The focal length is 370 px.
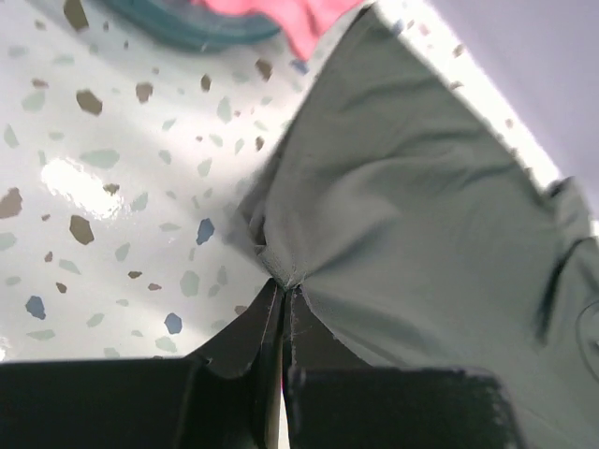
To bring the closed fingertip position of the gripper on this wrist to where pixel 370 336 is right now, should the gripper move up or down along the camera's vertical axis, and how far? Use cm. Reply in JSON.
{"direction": "down", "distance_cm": 7.8}

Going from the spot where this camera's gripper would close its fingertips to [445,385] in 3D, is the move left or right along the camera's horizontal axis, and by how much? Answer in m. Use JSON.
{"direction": "right", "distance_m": 0.021}

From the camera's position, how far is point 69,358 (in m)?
0.237

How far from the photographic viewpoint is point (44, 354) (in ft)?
0.758

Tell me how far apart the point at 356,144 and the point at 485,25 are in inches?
10.88

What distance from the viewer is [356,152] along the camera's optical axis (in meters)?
0.364

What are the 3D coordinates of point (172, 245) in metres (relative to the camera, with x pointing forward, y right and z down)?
(0.276, -0.101, 0.014)

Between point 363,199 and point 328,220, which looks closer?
point 328,220

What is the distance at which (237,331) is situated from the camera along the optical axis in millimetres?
91

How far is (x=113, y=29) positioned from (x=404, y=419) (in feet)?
1.081

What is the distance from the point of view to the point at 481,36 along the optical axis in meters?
0.482

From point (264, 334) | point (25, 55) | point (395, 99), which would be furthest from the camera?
point (395, 99)

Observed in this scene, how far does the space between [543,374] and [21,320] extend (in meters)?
0.573

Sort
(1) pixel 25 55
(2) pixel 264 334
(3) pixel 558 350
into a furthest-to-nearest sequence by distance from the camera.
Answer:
(3) pixel 558 350 > (1) pixel 25 55 > (2) pixel 264 334

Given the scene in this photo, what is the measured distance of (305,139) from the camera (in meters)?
0.341

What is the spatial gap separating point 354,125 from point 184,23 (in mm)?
193

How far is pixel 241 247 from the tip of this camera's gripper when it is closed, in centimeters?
16.0

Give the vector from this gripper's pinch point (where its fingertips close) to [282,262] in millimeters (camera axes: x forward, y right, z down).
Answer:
(156, -11, 5)

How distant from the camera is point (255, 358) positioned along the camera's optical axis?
0.073 m

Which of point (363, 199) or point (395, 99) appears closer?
point (363, 199)

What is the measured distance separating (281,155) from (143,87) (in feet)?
0.403

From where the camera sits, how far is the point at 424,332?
378mm

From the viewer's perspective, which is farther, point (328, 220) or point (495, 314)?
point (495, 314)

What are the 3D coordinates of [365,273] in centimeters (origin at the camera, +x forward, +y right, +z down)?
(35.2, 5.8, 4.4)

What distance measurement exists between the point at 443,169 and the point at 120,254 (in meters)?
0.344

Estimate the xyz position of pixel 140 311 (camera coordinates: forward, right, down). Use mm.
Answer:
(260, -118, 61)

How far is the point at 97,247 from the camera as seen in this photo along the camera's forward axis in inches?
9.91
